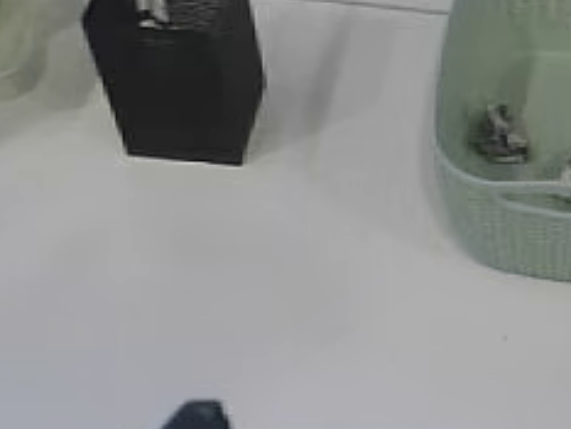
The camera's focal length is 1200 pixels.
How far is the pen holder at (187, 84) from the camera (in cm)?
68.7
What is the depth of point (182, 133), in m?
0.701
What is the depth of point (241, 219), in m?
0.691
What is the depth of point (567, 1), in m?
0.745
